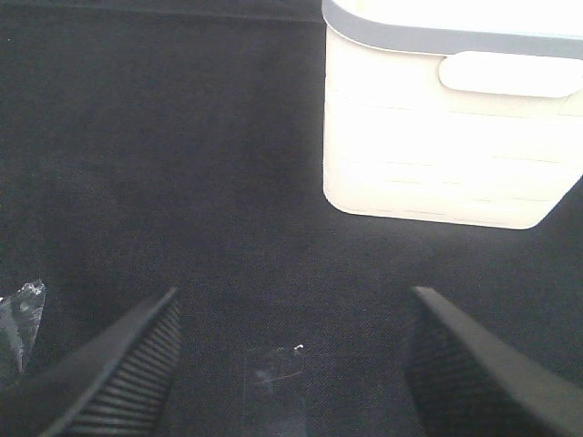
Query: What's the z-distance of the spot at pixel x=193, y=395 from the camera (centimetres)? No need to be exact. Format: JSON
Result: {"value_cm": 33}
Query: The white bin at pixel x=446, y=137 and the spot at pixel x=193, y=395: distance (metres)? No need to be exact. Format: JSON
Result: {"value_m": 0.27}
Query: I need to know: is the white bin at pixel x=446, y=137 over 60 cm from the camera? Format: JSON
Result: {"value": false}
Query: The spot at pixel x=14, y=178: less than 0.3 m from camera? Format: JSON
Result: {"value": false}
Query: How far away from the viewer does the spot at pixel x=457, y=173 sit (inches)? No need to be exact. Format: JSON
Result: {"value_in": 15}
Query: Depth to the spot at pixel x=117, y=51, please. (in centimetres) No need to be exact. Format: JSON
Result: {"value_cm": 60}
